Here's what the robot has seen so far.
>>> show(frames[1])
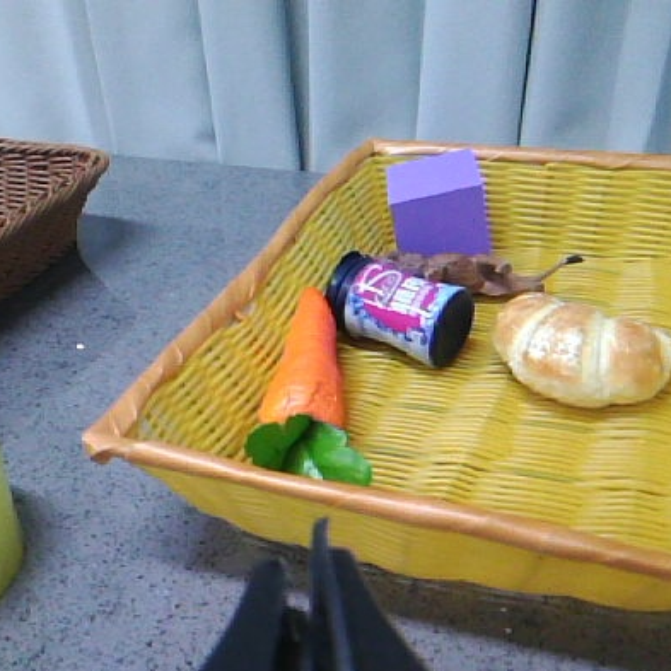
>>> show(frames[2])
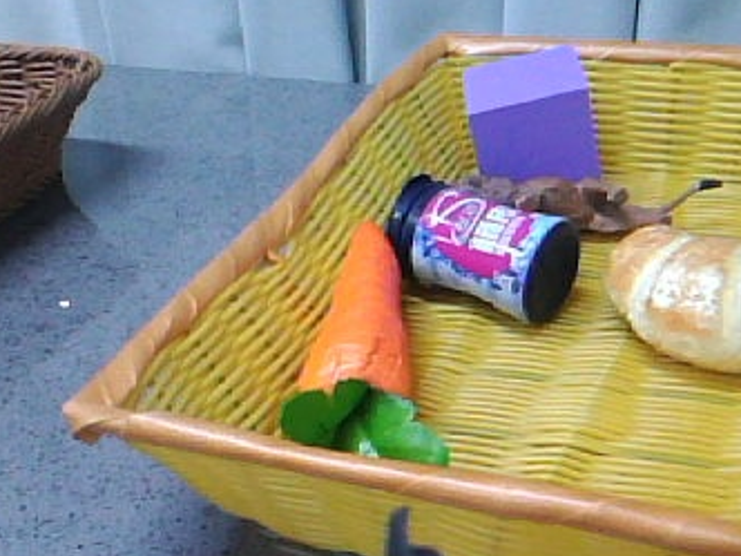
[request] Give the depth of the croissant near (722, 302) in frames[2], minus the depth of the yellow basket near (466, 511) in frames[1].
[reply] 13.3 cm
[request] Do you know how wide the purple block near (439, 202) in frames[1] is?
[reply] ~5.9 cm
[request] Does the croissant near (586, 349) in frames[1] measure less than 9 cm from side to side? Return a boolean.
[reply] true
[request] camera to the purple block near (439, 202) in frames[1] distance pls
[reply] ~53.2 cm
